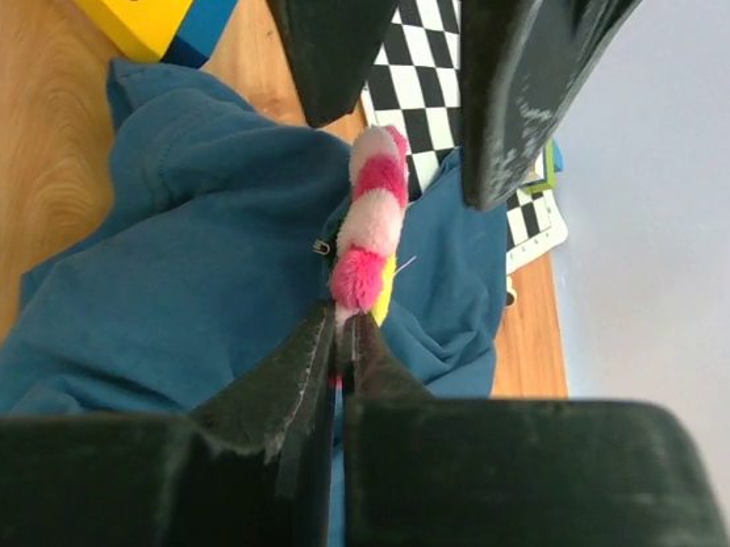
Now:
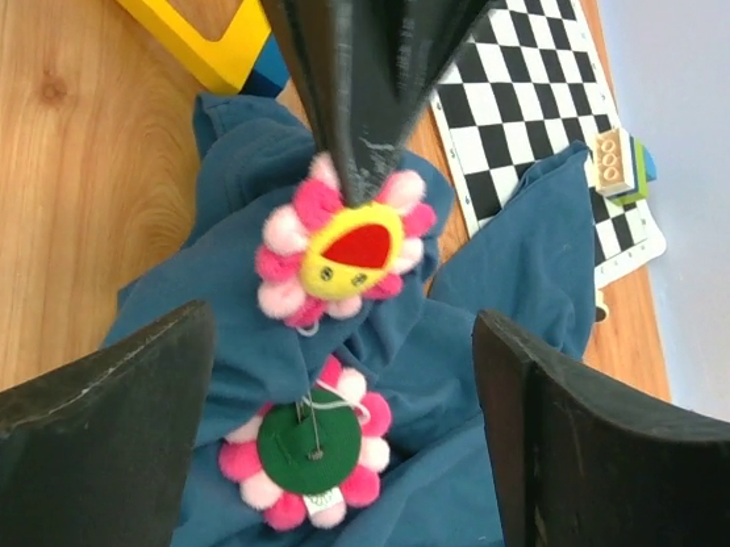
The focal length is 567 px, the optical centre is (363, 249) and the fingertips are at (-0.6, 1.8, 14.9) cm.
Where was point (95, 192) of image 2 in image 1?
out of view
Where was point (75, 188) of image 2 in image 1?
out of view
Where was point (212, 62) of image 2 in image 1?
[130, 23]
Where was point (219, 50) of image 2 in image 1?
[138, 11]
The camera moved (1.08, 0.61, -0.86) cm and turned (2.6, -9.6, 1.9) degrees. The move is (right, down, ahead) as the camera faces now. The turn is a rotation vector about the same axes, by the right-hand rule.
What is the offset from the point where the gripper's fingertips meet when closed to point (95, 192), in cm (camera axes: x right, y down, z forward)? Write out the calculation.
In image 1: out of view, so can't triangulate
Depth by eye ≈ 25.4 cm
Right of the camera = (x − centre x) × depth / focal length = (95 − 363) × 25.4 / 567 = -12.0 cm
Down from the camera = (y − centre y) × depth / focal length = (192 − 249) × 25.4 / 567 = -2.6 cm
From the fingertips = (right, down, depth) − fingertips = (-12.0, -2.6, 25.4) − (-0.6, 1.8, 14.9) = (-11.4, -4.4, 10.5) cm
Between the fingers? no
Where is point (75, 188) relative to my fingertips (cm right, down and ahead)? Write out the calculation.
In image 1: out of view, so can't triangulate
Depth by eye ≈ 24.8 cm
Right of the camera = (x − centre x) × depth / focal length = (75 − 363) × 24.8 / 567 = -12.6 cm
Down from the camera = (y − centre y) × depth / focal length = (188 − 249) × 24.8 / 567 = -2.7 cm
From the fingertips = (right, down, depth) − fingertips = (-12.6, -2.7, 24.8) − (-0.6, 1.8, 14.9) = (-12.0, -4.5, 9.9) cm
Between the fingers? no
